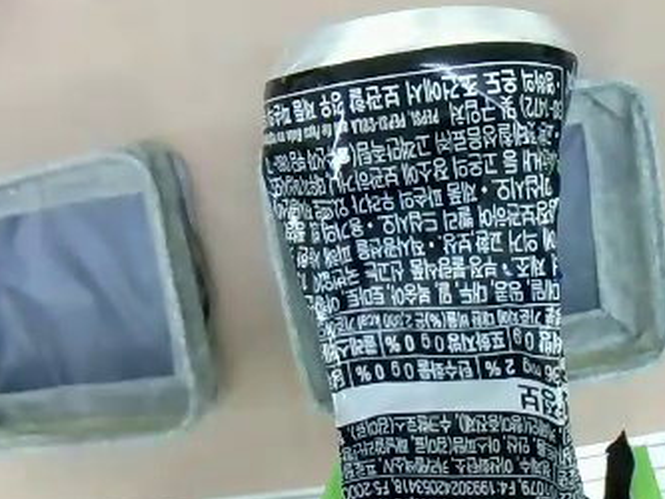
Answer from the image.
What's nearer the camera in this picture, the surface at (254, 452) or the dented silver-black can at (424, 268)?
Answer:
The dented silver-black can at (424, 268)
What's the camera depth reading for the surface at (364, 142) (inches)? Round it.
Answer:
4 in
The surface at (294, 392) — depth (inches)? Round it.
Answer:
24 in
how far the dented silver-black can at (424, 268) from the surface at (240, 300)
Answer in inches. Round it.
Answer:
21 in
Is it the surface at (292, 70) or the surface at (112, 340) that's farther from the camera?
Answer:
The surface at (112, 340)
